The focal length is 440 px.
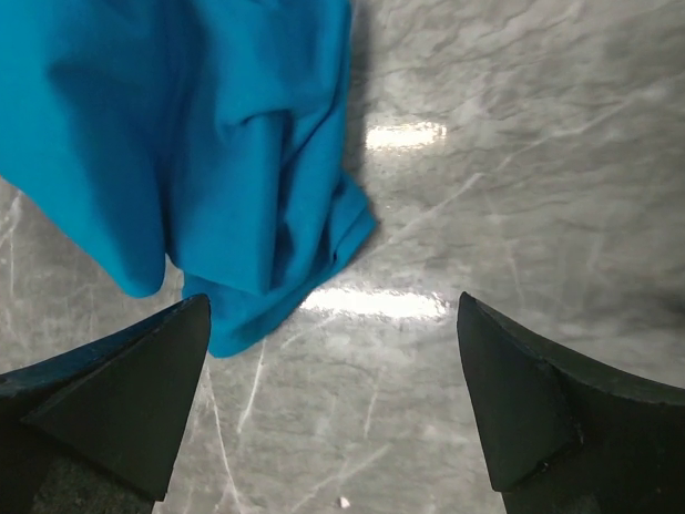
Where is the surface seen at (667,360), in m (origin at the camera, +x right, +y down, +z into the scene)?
(0.136, 0.043, 0.180)

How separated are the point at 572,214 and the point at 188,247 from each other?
18.4cm

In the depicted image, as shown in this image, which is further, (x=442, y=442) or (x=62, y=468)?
(x=442, y=442)

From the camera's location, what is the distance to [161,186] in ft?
0.740

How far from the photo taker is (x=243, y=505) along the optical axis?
0.992 feet

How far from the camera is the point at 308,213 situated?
21.2cm

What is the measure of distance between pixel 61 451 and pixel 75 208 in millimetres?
155

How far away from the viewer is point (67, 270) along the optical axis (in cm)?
34.2

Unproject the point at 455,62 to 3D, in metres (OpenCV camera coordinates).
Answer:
(0.051, -0.088, 0.196)

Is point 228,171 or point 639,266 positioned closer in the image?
point 639,266

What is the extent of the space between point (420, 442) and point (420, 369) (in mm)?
42

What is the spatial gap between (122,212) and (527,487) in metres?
0.195

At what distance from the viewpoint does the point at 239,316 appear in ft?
0.745

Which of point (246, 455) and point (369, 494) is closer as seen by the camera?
point (369, 494)

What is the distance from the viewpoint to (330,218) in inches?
8.60

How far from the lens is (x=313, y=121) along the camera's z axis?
20.8 centimetres

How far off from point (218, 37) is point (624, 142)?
0.580 ft

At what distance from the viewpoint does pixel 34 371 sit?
8.4cm

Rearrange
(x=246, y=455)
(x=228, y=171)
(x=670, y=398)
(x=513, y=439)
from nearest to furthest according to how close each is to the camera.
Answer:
(x=670, y=398) < (x=513, y=439) < (x=228, y=171) < (x=246, y=455)

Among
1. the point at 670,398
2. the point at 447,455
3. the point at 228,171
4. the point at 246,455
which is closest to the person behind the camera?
the point at 670,398

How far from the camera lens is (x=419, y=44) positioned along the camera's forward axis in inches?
7.91

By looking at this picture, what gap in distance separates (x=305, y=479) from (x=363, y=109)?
224mm

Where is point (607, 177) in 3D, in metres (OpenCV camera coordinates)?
(0.110, -0.033, 0.178)
